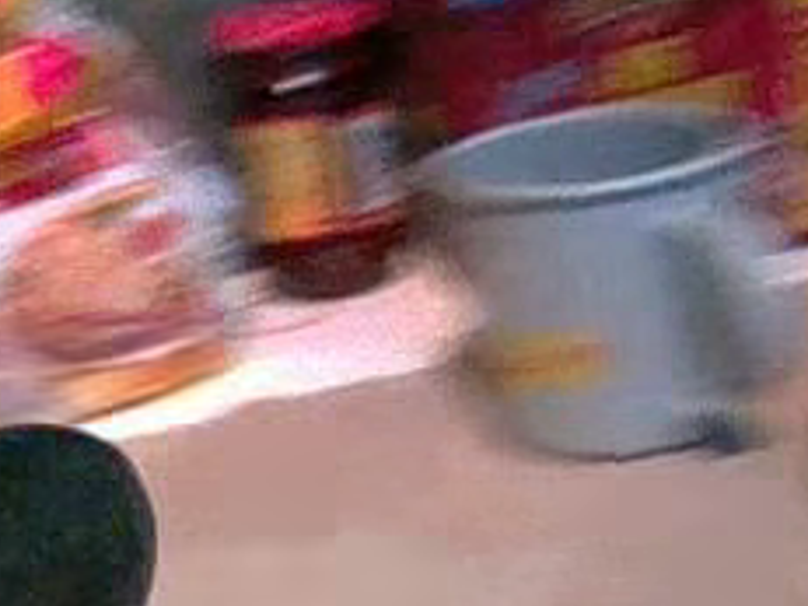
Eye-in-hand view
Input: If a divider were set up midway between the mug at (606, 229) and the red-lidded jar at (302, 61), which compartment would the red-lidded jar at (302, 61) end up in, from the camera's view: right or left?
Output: Left
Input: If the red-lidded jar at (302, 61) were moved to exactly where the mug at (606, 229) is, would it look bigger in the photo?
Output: Yes
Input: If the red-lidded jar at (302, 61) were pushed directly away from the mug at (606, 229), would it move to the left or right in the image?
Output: Left
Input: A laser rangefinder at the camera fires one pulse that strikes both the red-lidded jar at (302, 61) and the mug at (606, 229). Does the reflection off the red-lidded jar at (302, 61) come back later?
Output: Yes
